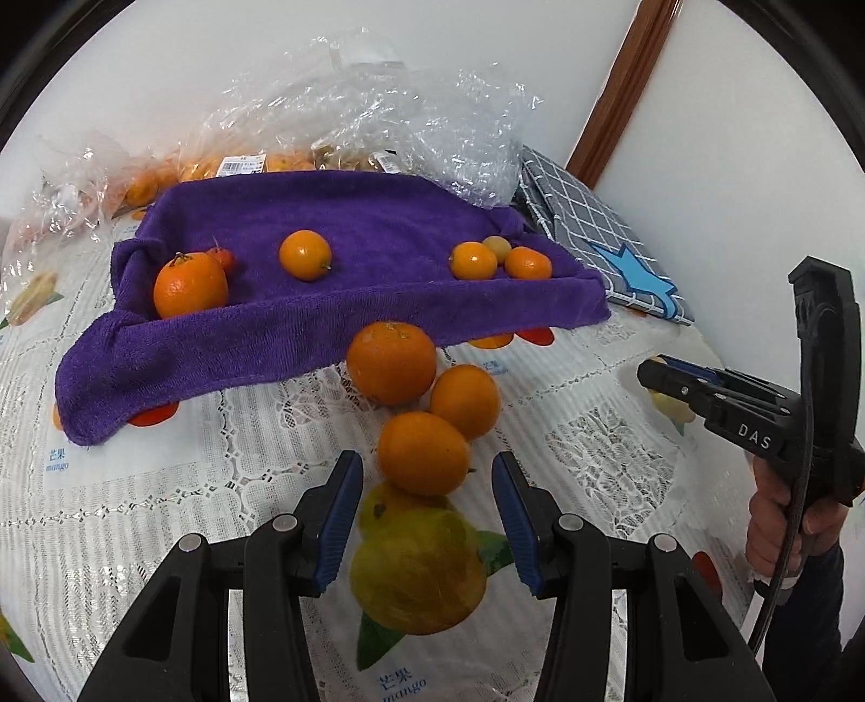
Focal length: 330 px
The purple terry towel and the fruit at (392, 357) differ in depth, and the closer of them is the fruit.
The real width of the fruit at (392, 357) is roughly 1.5 inches.
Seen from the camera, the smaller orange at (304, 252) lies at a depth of 7.0 inches.
